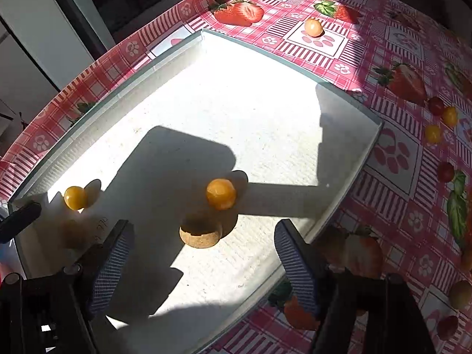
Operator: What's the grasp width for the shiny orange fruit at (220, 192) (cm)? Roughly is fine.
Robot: Maybe 2 cm.
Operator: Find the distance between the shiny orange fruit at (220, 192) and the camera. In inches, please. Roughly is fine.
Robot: Roughly 6 in.
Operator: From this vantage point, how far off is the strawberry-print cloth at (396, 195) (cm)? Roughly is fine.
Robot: Estimated at 13 cm.
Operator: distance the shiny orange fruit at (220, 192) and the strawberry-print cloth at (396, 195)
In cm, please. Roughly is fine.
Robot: Looks like 15 cm.
